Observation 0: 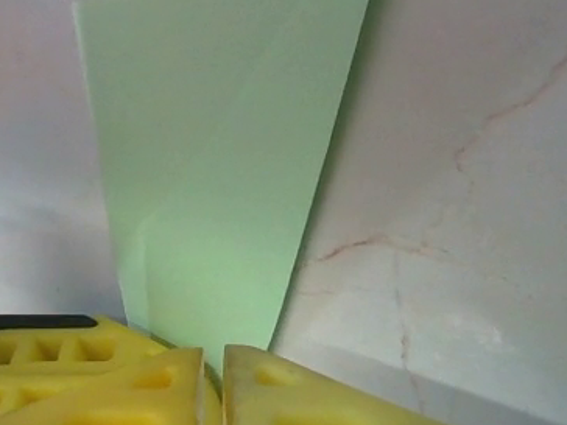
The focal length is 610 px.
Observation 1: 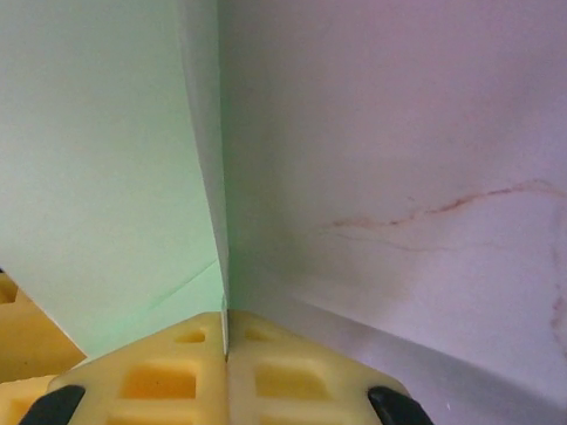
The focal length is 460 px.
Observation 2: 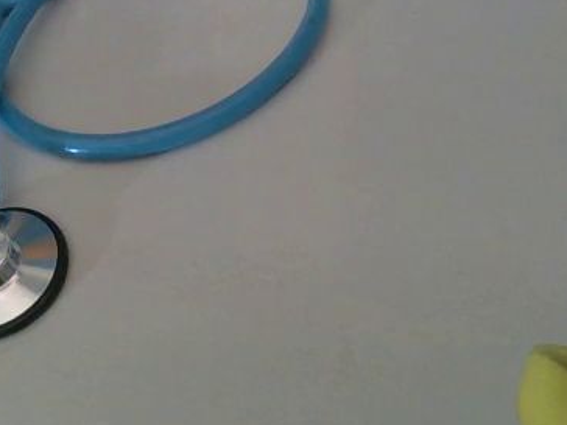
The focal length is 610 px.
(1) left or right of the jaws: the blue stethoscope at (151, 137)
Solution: Left.
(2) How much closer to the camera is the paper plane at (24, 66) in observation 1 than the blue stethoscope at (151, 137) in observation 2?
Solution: 4.7 in.
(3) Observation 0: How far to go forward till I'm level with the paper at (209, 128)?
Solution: 2.0 in.
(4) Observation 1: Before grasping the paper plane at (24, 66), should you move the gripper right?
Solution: No.
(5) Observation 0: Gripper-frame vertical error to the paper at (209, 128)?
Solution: Up 0.7 in.
